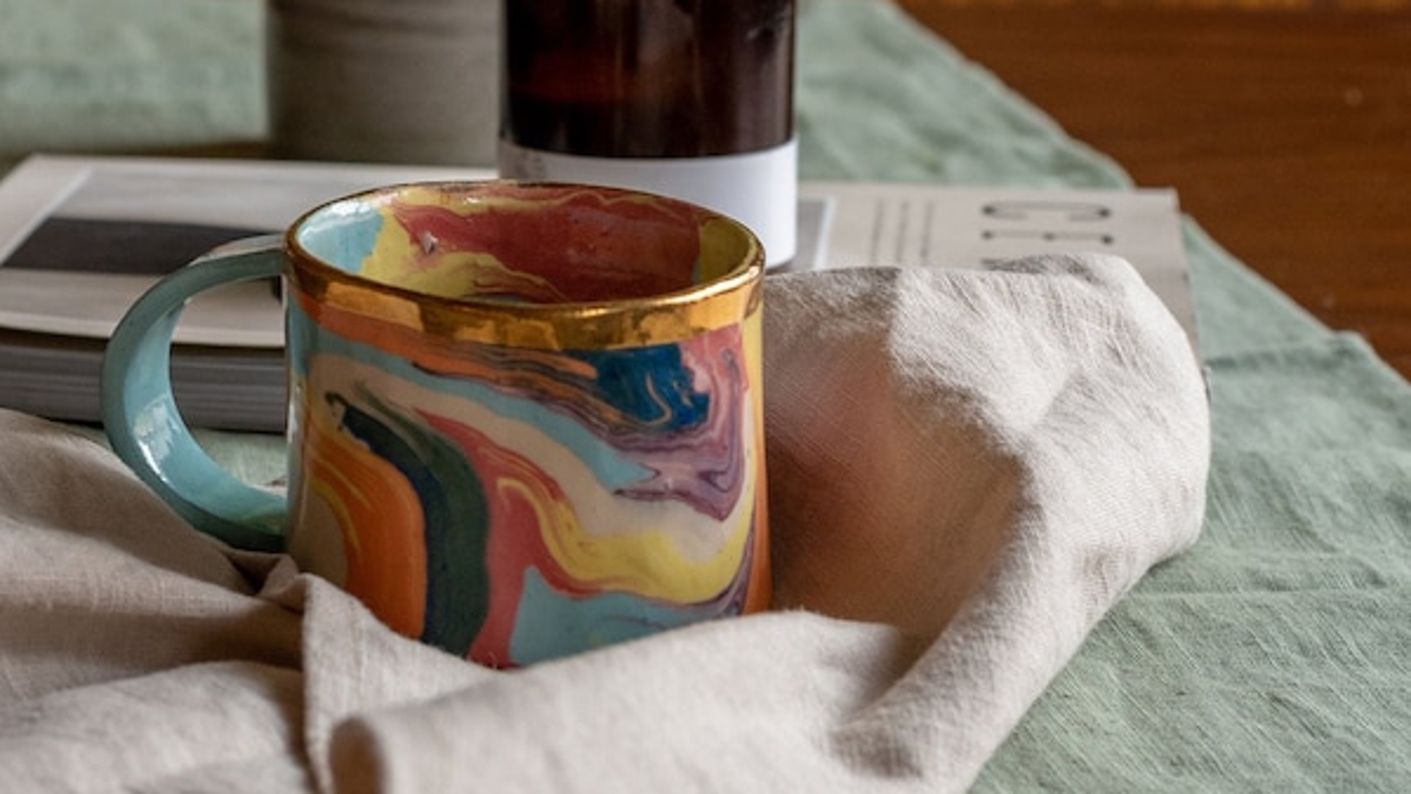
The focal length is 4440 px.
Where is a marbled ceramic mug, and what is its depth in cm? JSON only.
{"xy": [493, 411], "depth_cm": 82.2}
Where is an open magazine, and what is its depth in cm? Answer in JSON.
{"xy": [232, 347], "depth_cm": 103.0}
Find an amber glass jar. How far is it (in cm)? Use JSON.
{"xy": [656, 50], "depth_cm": 107.0}
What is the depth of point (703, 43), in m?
1.071
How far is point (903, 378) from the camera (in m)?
0.891
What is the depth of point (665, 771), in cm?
76.1
